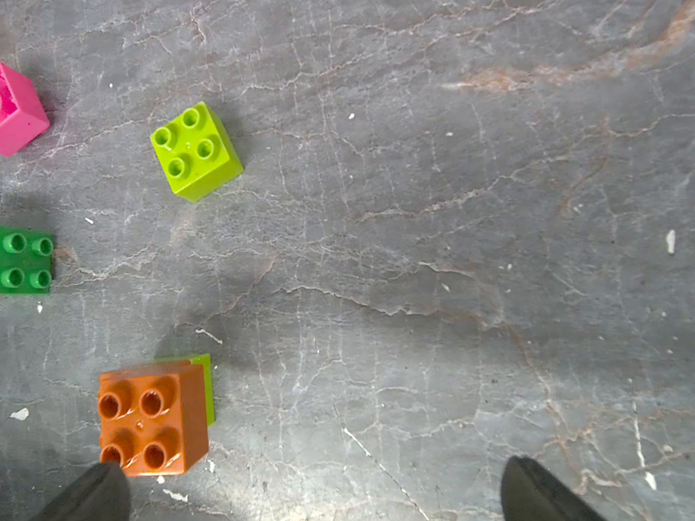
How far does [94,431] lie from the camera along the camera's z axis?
19.6cm

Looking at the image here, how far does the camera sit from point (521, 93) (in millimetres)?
187

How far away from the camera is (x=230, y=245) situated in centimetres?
19.6

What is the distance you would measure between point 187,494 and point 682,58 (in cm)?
28.9

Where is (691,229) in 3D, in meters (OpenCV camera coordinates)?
(0.140, -0.012, 0.175)

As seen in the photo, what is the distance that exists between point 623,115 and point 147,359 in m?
0.246

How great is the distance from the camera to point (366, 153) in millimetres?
192

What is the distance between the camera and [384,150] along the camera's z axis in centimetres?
19.1

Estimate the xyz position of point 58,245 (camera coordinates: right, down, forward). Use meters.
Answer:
(-0.162, -0.008, 0.207)

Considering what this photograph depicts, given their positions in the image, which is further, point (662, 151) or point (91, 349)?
point (91, 349)

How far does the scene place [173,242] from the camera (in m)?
0.199

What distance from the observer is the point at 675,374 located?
0.563ft

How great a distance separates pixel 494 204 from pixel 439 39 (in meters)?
0.078

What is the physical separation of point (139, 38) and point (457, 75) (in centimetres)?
17.2

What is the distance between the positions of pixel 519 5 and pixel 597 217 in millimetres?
98

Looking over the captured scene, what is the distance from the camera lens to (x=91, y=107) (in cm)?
21.1

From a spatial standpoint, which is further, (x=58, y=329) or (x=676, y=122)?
(x=58, y=329)

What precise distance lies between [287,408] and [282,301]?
47 millimetres

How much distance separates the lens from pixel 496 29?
19.0 centimetres

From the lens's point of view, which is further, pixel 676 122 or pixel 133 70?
pixel 133 70

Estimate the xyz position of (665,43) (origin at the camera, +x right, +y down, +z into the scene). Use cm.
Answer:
(13.5, -8.7, 18.2)
